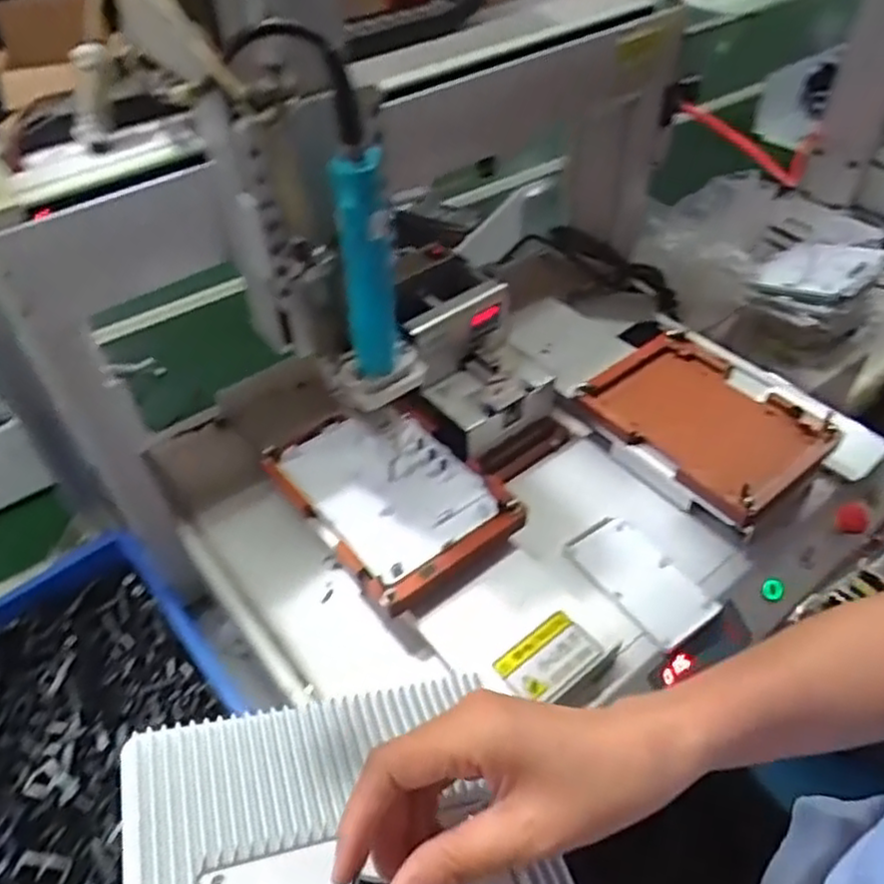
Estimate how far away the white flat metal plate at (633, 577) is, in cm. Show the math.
Opposite edges: (589, 528), (696, 631)
True size ≈ 13.7 cm
Size in the image = √((696 - 589)² + (631 - 528)²) = 149 px
Focal length ≈ 710 px
Depth = focal length × true size / size in the image = 710 × 13.7 / 149 = 65.3 cm
